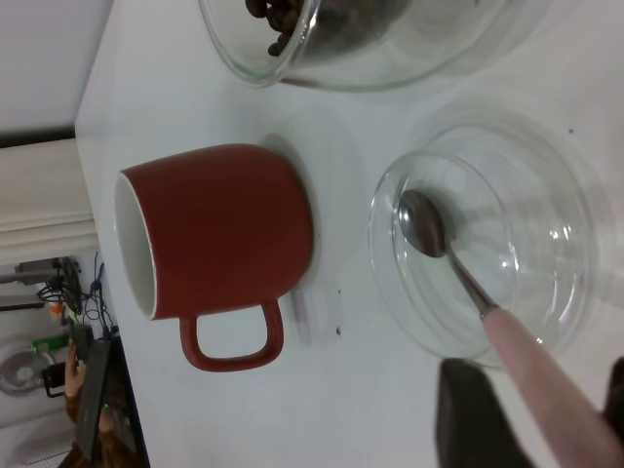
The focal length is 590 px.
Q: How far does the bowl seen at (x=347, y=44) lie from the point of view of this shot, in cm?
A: 17 cm
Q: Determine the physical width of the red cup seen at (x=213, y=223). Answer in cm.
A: 11 cm
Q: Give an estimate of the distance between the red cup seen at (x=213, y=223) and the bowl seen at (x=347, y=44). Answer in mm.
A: 141 mm
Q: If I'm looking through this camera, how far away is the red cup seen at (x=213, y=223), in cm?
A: 29 cm
